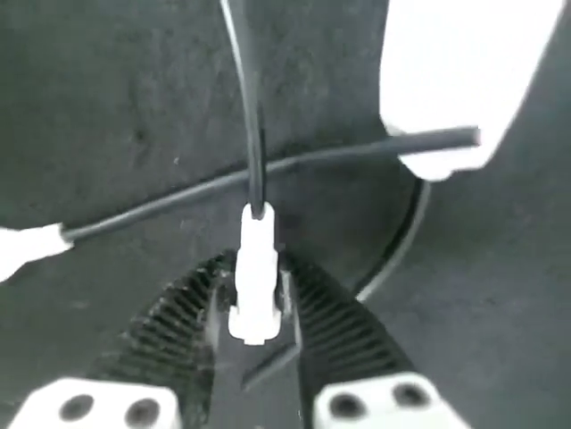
Range to the white two-prong plug seen at (256, 234)? Reply in plain English.
I'd estimate 114 millimeters.
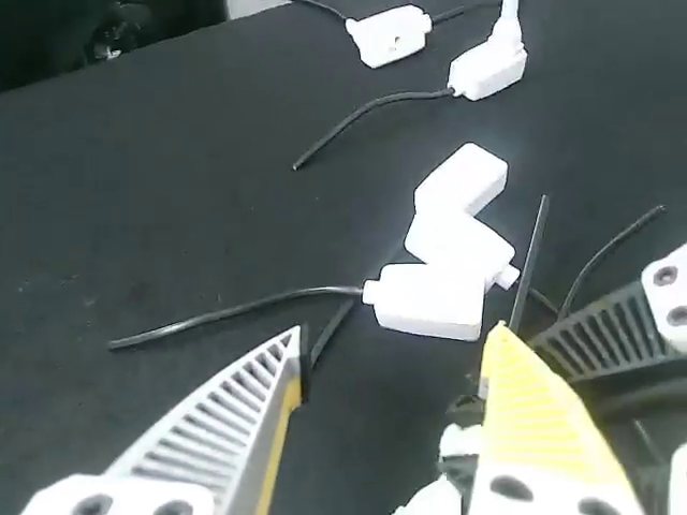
Range to the point at (128, 177)? Reply in plain English.
I'd estimate 301 millimeters.
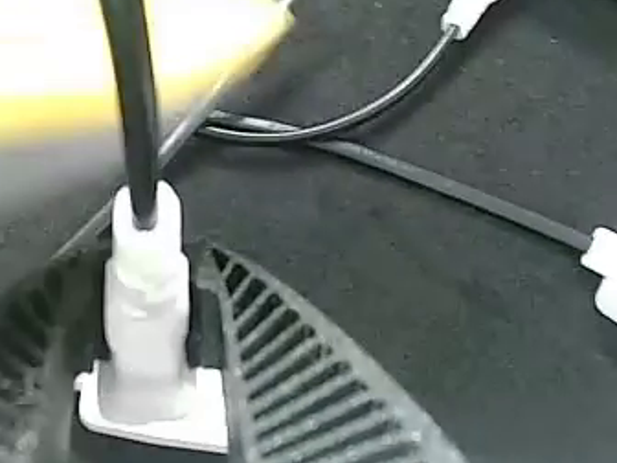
Range to the white plug seen at (151, 370)? Reply in plain English.
I'd estimate 127 millimeters.
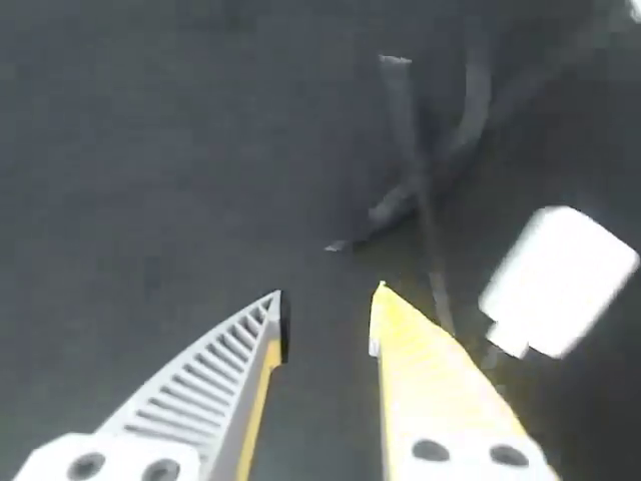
Range to the white multi-outlet socket seen at (556, 281)? Reply in plain English.
I'd estimate 178 millimeters.
